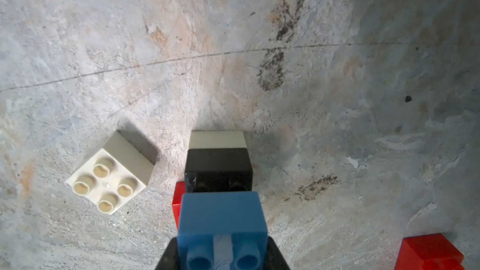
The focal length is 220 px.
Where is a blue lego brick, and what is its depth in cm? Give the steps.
Pixel: (222, 236)
Endpoints: (179, 257), (264, 257)
Apparent span = 264 - 179 = 85 px
Real span ≈ 3.0 cm
Distance from the camera = focal length · real span / apparent span = 220 · 3.0 / 85 = 7.8 cm
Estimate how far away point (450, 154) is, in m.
0.154
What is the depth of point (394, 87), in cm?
13.4
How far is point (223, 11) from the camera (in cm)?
11.1
